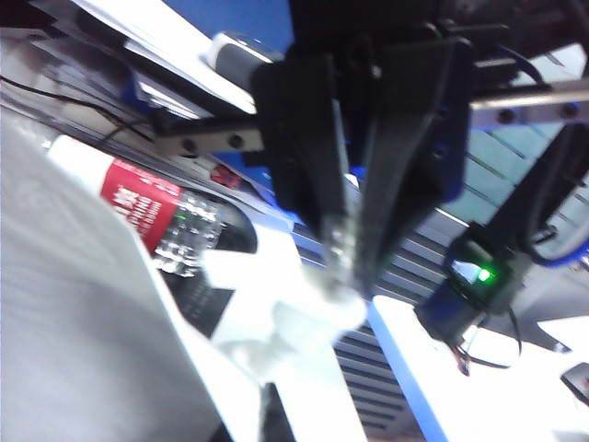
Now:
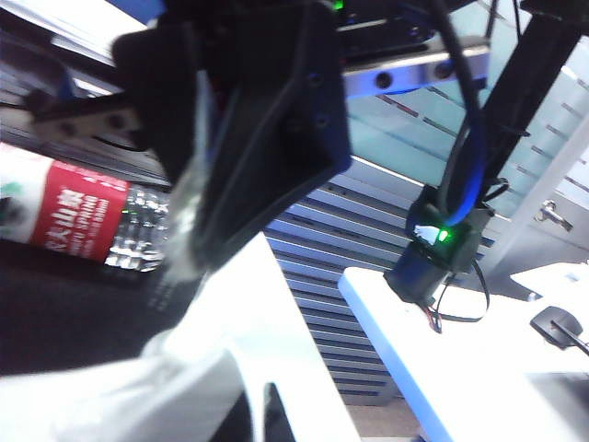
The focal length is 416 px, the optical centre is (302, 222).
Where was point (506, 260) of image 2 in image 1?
[535, 306]
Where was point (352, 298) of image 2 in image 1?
[379, 327]
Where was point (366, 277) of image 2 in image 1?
[396, 308]
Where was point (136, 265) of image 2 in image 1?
[176, 269]
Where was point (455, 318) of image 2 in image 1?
[484, 362]
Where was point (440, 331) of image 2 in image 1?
[467, 374]
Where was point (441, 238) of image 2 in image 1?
[481, 277]
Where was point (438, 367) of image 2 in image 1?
[464, 413]
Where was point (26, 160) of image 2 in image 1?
[89, 156]
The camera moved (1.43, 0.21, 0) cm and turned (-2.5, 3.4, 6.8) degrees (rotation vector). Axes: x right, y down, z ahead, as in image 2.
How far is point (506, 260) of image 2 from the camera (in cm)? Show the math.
In image 1: (535, 306)
Lens distortion: small
With the camera's turn undone = (535, 306) rotated by (2.5, -3.4, -6.8) degrees = (509, 259)
Disparity in x = 509 - 506 = 3 px, too small to triangulate
Estimated depth ~ 131.1 cm
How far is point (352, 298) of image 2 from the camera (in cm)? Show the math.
In image 1: (379, 327)
Lens distortion: small
With the camera's turn undone = (379, 327) rotated by (2.5, -3.4, -6.8) degrees = (364, 299)
Disparity in x = 364 - 352 = 12 px
Pixels from centre = 364 - 302 = 62 px
Depth = (focal length * move right - pixels from centre * move ahead) / disparity = (416 * 1.43 - 62 * 0) / 12 = (594.88 - 0) / 12 = 594.88 / 12 = 49.6 cm
